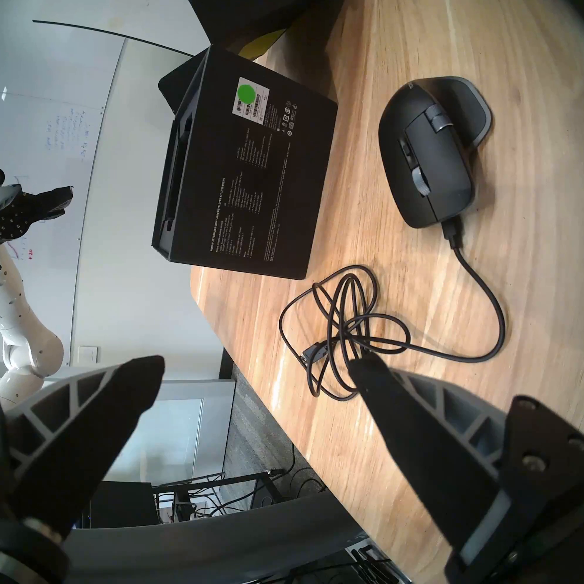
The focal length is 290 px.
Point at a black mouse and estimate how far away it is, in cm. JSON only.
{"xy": [424, 159], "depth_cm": 16.7}
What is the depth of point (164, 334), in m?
2.126
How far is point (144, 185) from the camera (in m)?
1.935
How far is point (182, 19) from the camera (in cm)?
162.4
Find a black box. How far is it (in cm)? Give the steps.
Location: (251, 132)
Endpoints: (226, 269), (264, 67)
Span in pixels = √((264 - 226)² + (269 - 67)²) = 206 px
Real span ≈ 20.7 cm
Depth = focal length × real span / span in pixels = 290 × 20.7 / 206 = 29.1 cm
